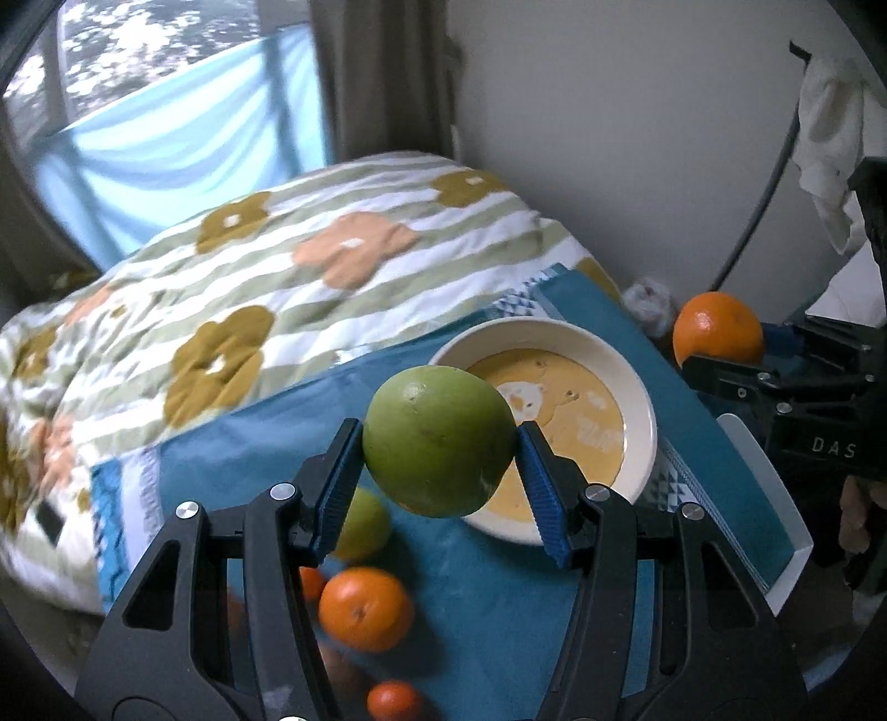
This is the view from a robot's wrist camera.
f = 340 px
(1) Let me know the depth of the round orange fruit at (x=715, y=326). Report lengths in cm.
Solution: around 12.8 centimeters
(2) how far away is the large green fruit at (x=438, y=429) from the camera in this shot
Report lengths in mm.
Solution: around 97 millimeters
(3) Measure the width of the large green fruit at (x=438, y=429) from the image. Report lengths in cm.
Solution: around 4.8 centimeters
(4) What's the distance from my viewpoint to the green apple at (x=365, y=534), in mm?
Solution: around 184 millimeters
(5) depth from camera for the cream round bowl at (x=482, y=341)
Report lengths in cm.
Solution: around 30.6 centimeters
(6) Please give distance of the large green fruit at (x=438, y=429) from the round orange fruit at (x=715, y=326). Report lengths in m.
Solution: around 0.143 meters
